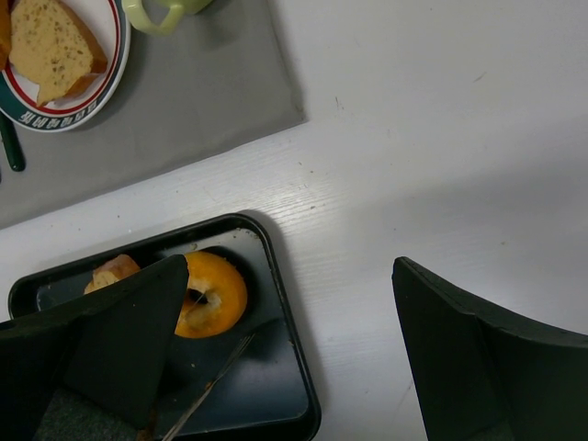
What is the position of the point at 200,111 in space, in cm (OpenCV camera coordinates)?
(-10.0, -10.5, 35.4)

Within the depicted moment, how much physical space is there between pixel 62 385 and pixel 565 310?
0.359 metres

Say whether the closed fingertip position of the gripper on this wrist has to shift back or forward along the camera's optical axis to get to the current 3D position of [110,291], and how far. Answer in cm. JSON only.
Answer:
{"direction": "back", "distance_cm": 4.9}

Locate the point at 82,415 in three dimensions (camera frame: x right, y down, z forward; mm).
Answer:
(-49, 44, 80)

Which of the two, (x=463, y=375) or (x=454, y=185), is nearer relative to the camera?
(x=463, y=375)

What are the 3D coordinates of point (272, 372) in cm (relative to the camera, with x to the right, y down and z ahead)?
(-3.1, 16.0, 37.2)

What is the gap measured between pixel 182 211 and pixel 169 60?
0.154 m

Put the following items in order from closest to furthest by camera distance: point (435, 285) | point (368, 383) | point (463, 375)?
point (463, 375), point (435, 285), point (368, 383)

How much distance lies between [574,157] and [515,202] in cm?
5.6

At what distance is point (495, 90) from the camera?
11.83 inches

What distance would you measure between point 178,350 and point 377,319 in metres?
0.220

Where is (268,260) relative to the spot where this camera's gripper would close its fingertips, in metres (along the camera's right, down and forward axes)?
(-0.026, 0.022, 0.199)

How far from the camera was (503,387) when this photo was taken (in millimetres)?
68

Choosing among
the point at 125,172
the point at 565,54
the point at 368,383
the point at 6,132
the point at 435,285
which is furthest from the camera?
the point at 6,132

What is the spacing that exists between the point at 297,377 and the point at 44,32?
0.434 meters

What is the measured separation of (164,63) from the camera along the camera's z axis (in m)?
0.361

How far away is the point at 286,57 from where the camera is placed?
339mm

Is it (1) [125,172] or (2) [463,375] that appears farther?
(1) [125,172]

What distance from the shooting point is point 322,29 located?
32.9cm

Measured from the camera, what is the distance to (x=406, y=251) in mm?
330

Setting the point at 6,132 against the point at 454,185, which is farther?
the point at 6,132

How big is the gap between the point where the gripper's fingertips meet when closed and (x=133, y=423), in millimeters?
75

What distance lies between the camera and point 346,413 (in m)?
0.358

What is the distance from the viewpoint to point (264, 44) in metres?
0.334

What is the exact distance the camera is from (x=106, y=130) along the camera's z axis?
383 mm

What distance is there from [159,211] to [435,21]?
0.323 metres

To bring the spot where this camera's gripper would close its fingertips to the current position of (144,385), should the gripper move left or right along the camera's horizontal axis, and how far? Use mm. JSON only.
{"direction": "left", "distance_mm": 43}
